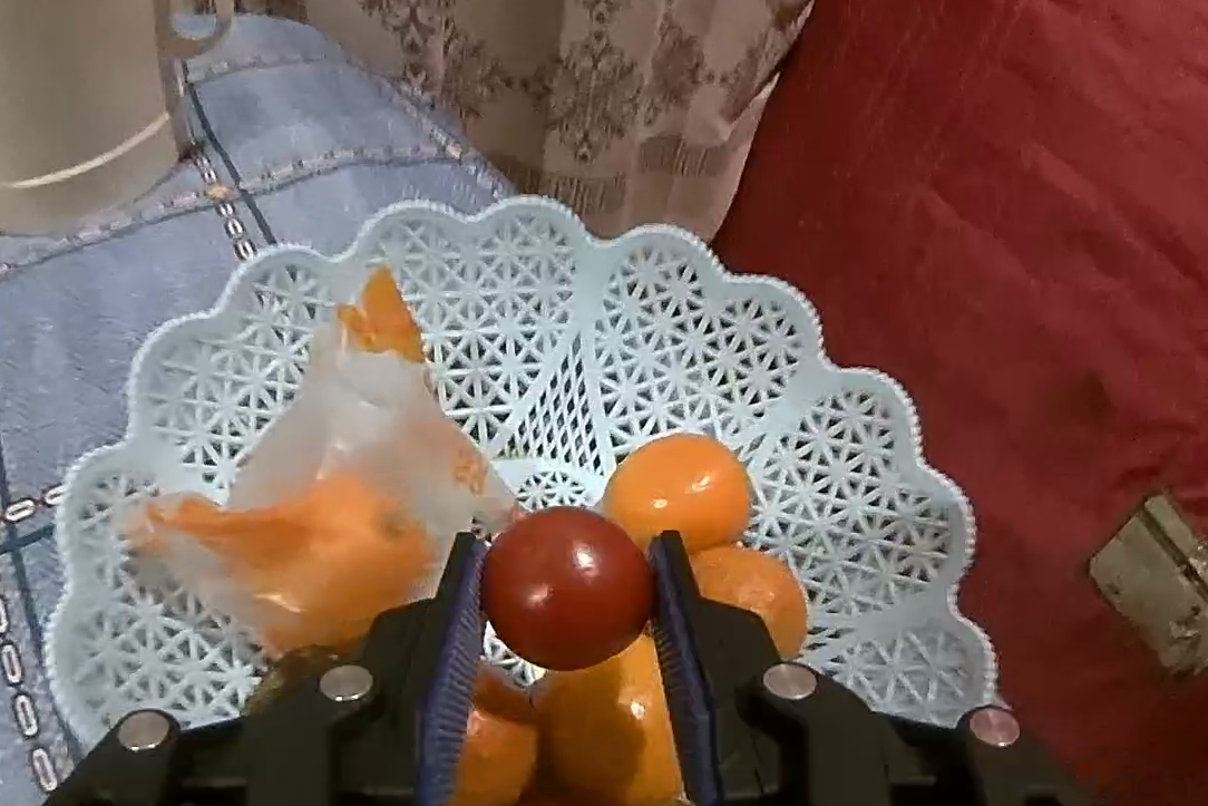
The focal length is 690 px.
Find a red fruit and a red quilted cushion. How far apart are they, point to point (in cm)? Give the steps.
Red fruit: pixel (564, 579), depth: about 10.9 cm
Red quilted cushion: pixel (1109, 152), depth: about 57.2 cm
Offset in the image plane: about 68.7 cm
Depth offset = 57.2 - 10.9 = 46.3 cm
Total distance = sqrt(offset in the image plane^2 + depth offset^2) = sqrt(68.7^2 + 46.3^2) = 82.8 cm
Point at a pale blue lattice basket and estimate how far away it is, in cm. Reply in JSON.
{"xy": [571, 348], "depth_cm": 21.8}
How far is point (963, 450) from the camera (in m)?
0.806
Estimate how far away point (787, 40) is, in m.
0.851
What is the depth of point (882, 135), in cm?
80.6
